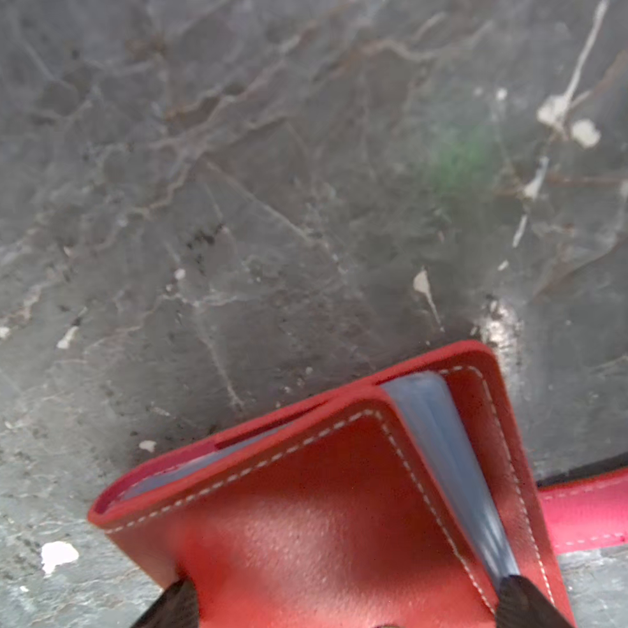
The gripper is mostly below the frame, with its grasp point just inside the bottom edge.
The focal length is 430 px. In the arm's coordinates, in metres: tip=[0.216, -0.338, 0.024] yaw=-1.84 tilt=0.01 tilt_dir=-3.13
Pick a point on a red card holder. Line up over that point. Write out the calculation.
Red card holder: at (313, 536)
Going straight down, the gripper lands at: (345, 609)
Error right in the image ≈ -0.006 m
Error up in the image ≈ 0.022 m
Image right, in the arm's axes = (cos(yaw), sin(yaw)) = (cos(-1.84), sin(-1.84)) = (-0.266, -0.964)
Image up, in the arm's axes = (-sin(yaw), cos(yaw)) = (0.964, -0.266)
Move = error right × image right + error up × image up = -0.006 × (-0.266, -0.964) + 0.022 × (0.964, -0.266) = (0.023, 0.000) m
Goal = tip + move = (0.216, -0.338) + (0.023, 0.000) = (0.239, -0.338) m
Distance to move = √(0.023² + 0.000²) = 0.023 m
Lined up already (within 0.02 m)? 0.023 ≥ 0.02, so no
